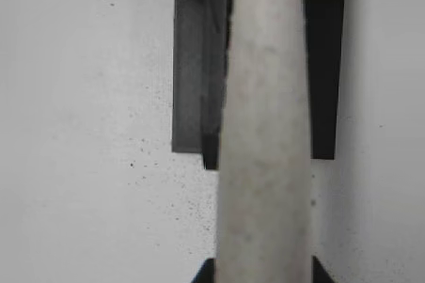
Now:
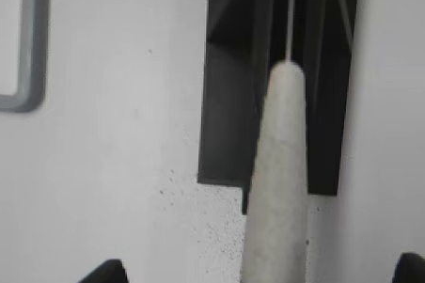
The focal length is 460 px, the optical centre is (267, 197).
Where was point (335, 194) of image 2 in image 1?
[332, 157]
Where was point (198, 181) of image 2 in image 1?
[174, 150]
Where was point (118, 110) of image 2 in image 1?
[77, 72]
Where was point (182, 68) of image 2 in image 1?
[148, 19]
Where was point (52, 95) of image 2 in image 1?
[1, 58]
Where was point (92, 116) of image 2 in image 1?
[48, 80]
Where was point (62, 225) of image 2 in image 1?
[23, 206]
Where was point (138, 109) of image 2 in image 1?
[100, 70]
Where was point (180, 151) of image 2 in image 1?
[151, 117]
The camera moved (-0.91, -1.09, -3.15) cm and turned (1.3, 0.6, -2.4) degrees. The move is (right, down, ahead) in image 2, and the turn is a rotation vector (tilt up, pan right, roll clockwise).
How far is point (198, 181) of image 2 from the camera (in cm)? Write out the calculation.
Same point in image 1: (174, 150)
Lens distortion: small
Without the rotation = (174, 150) rotated by (-1.3, -0.6, 2.4) degrees = (171, 156)
Disparity in x = 171 - 198 = -27 px
Pixels from centre = 171 - 267 = -96 px
Depth = (focal length · move right - pixels from centre · move ahead) / disparity = (460 · (-0.91) - (-96) · (-3.15)) / (-27) = (-418.6 - 302.4) / (-27) = -721 / (-27) = 26.7 cm
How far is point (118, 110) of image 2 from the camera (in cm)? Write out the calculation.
Same point in image 1: (77, 72)
Lens distortion: small
Without the rotation = (77, 72) rotated by (-1.3, -0.6, 2.4) degrees = (78, 75)
Disparity in x = 78 - 118 = -40 px
Pixels from centre = 78 - 267 = -189 px
Depth = (focal length · move right - pixels from centre · move ahead) / disparity = (460 · (-0.91) - (-189) · (-3.15)) / (-40) = (-418.6 - 595.35) / (-40) = -1013.95 / (-40) = 25.3 cm
